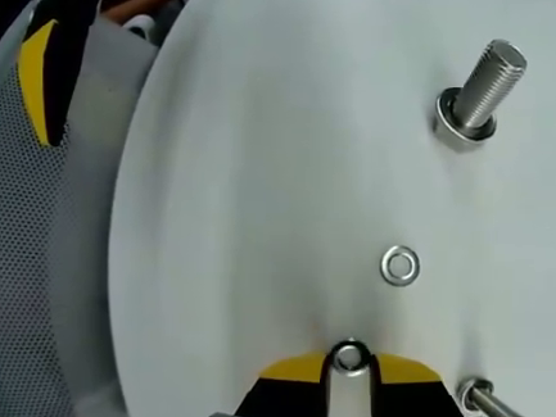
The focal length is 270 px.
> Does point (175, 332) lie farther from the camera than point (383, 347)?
yes
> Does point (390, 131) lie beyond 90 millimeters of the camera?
yes
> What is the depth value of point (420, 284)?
about 113 millimeters
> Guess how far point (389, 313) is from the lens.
about 113 millimeters
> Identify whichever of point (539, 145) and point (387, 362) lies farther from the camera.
point (539, 145)
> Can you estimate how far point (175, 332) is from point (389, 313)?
about 117 millimeters
